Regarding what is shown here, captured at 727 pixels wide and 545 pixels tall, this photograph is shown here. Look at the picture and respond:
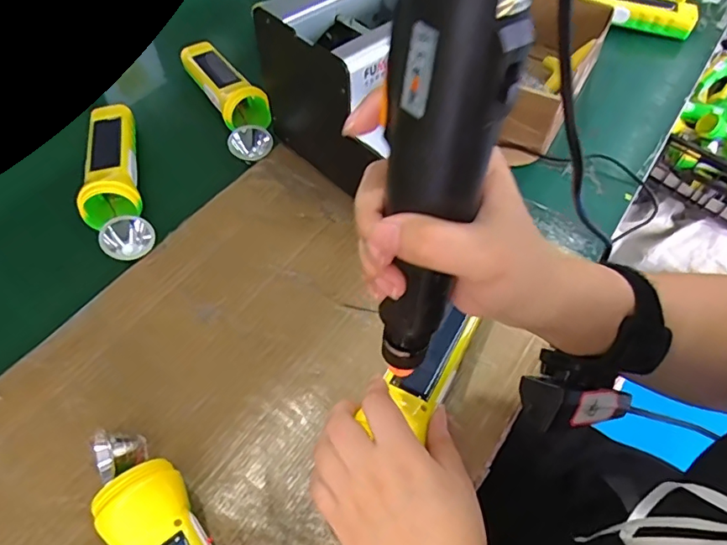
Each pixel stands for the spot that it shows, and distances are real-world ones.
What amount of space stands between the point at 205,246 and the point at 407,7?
35.3 cm

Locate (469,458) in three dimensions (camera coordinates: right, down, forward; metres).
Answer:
(0.076, 0.133, 0.369)

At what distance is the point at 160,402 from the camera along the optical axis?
1.266ft

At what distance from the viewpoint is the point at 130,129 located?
0.554m

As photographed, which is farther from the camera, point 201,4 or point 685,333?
point 201,4

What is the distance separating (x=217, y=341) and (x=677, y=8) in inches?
25.76

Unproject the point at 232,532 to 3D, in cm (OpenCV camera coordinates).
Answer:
(-8.4, 16.8, 33.4)

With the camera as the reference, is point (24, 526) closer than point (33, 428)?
Yes

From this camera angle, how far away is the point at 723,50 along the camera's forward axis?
50.05 inches

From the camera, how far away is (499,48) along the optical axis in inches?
6.24

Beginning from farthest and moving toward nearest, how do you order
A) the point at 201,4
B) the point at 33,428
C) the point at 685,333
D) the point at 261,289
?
the point at 201,4 → the point at 261,289 → the point at 33,428 → the point at 685,333

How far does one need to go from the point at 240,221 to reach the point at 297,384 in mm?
186

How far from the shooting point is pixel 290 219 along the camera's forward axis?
504 millimetres

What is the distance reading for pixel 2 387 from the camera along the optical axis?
0.389m

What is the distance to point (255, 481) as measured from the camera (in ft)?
1.158

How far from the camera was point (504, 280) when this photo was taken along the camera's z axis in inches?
8.61

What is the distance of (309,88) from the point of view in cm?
45.7

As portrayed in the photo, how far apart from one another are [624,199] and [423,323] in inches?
13.42

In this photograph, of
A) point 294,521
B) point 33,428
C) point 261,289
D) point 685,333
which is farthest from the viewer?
point 261,289

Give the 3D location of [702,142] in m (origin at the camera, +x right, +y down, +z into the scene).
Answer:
(0.723, -0.278, 1.105)

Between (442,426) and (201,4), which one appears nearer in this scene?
(442,426)

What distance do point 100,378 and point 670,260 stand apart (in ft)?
3.912

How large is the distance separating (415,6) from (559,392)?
0.738 ft
